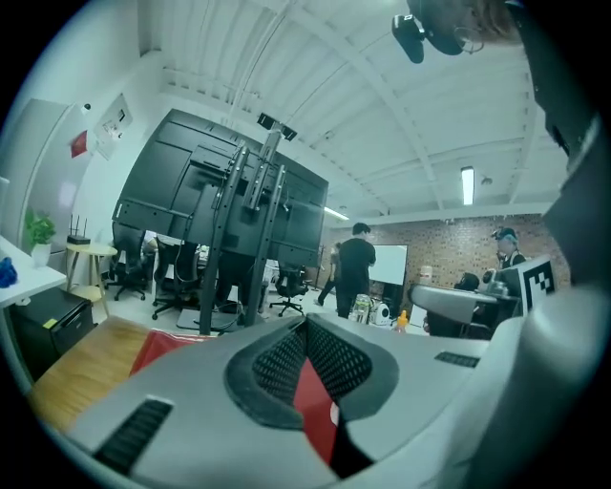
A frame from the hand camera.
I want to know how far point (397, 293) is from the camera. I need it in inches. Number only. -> 116.9
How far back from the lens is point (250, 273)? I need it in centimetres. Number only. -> 143.6
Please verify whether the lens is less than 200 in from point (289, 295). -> Yes
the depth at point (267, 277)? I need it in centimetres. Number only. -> 322.5
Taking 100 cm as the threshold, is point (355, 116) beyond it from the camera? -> Yes
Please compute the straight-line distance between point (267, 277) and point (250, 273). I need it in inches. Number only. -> 74.0
